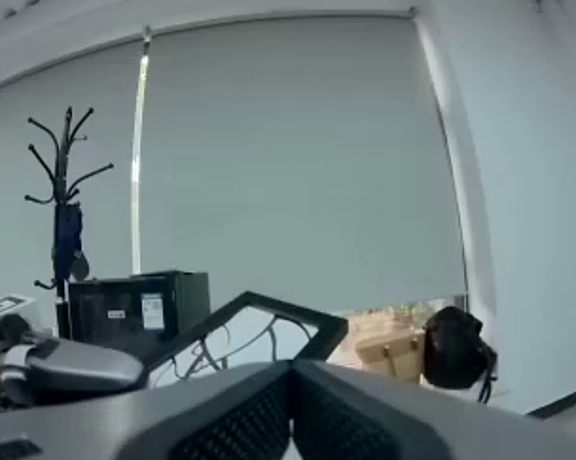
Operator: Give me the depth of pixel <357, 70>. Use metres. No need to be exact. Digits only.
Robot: 1.4
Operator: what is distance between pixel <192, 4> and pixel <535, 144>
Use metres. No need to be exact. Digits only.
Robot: 2.0
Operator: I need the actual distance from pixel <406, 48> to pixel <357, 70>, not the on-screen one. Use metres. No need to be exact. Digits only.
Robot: 0.4
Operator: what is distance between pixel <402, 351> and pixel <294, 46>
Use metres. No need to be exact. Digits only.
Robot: 1.6
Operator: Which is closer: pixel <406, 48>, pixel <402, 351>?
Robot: pixel <402, 351>
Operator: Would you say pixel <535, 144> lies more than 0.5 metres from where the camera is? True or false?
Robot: True.
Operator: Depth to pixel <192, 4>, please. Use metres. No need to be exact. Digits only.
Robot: 1.4
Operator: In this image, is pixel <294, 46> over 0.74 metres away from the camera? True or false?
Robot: True.
